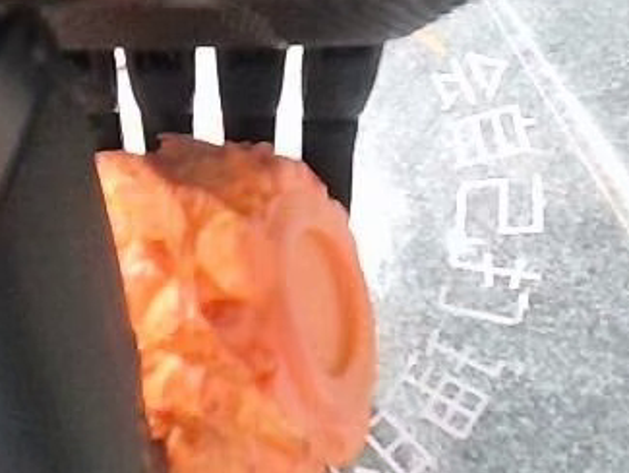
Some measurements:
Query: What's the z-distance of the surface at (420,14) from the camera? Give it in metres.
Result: 0.071 m
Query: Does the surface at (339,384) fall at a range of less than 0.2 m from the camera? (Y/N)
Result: Y
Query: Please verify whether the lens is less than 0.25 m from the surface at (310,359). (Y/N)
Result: Y
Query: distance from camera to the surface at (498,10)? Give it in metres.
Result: 0.207 m
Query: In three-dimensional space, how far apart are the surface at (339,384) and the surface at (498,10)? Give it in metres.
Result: 0.147 m
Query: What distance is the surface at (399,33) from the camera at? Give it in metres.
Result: 0.078 m
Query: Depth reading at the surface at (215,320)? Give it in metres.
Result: 0.100 m
